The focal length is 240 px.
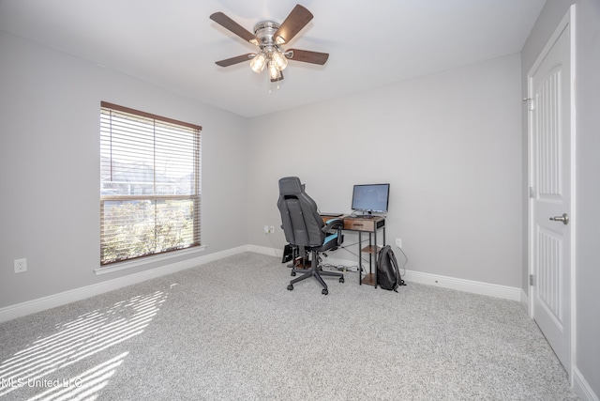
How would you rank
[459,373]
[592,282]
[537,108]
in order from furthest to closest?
[537,108], [459,373], [592,282]

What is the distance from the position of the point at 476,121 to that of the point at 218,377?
3.18 metres

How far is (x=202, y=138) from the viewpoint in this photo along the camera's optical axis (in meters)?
3.64

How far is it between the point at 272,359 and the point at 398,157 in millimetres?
2527

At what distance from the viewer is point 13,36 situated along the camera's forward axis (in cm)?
206

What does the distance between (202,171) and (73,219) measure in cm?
159

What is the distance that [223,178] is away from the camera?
3.98 meters

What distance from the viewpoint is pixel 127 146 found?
9.30 feet

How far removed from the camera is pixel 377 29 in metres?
2.03

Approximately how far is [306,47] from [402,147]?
159 cm

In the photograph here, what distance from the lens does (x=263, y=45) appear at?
1957 millimetres

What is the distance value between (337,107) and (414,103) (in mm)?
1011

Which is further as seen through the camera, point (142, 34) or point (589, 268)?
point (142, 34)

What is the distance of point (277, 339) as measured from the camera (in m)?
1.77

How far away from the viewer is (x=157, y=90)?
121 inches

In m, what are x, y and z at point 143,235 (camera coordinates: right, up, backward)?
(-1.94, -0.43, -2.99)

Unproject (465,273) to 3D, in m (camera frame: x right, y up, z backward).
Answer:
(1.79, -0.79, -2.61)

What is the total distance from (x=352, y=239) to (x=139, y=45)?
317 centimetres

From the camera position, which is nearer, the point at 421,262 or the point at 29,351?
the point at 29,351

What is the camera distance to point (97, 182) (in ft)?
8.41

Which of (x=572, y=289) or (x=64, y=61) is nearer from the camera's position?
(x=572, y=289)

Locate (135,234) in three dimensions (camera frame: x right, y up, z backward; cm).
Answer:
(-199, -41, -291)

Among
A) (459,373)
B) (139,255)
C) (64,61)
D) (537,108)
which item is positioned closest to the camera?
(459,373)
